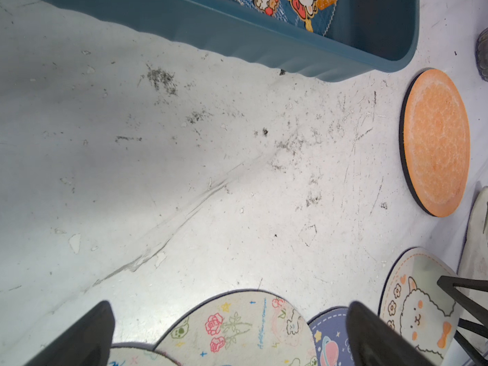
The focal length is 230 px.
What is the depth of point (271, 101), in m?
0.220
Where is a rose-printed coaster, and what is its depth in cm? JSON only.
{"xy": [242, 344], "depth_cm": 19.7}
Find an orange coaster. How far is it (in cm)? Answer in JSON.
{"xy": [434, 114], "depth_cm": 35.5}
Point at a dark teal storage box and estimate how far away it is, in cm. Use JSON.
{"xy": [370, 39], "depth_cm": 23.7}
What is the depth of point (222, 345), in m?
0.190
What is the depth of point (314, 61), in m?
0.180
